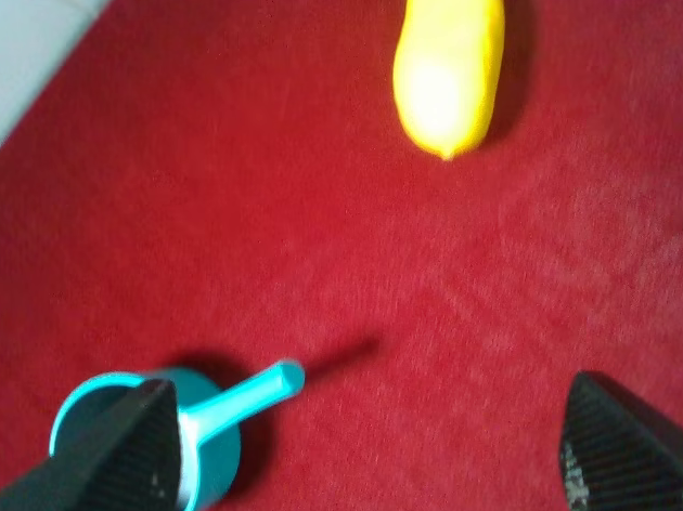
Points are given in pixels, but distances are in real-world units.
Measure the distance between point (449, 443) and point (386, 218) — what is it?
11.8cm

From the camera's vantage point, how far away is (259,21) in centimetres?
38.6

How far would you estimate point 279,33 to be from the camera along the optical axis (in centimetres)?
38.1

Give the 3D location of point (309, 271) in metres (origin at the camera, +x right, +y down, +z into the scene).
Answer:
(-0.017, 0.009, 0.355)

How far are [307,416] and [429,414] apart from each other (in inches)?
2.57

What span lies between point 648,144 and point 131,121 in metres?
0.291

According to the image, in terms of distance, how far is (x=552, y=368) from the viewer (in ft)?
1.016

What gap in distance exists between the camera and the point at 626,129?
1.024 feet

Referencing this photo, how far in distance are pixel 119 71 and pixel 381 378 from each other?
25.1 centimetres

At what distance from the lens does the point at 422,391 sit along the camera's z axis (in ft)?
1.075

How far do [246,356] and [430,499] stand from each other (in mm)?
121

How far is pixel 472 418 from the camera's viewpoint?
1.045ft

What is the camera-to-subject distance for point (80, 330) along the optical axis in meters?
0.399

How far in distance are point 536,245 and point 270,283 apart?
0.142 m

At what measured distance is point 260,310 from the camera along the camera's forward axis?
1.186ft

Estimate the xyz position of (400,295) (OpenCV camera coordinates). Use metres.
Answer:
(0.030, 0.020, 0.338)

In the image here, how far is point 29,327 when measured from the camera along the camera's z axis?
41.1 centimetres

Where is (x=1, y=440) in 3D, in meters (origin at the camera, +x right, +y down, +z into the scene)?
(-0.208, 0.113, 0.407)
